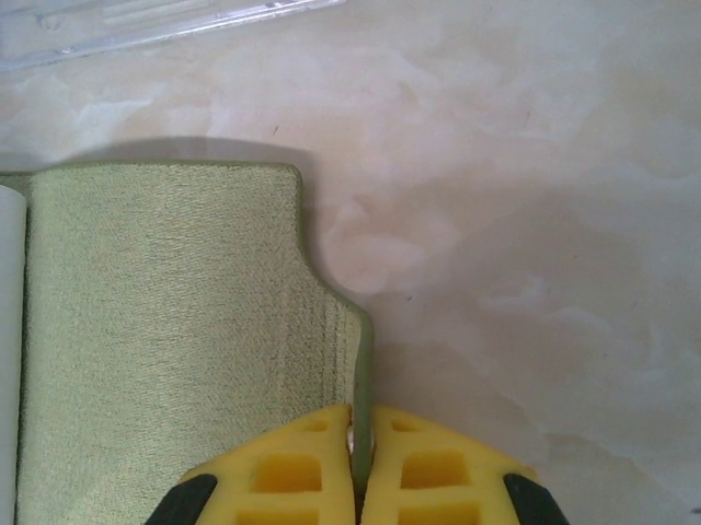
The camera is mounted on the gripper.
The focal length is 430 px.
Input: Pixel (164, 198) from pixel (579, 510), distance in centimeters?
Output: Just about 11.1 centimetres.
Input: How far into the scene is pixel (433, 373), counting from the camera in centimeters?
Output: Approximately 9.2 centimetres.
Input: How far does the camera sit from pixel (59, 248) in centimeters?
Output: 10.5 centimetres or so.
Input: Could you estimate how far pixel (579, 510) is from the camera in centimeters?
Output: Looks like 8.5 centimetres.
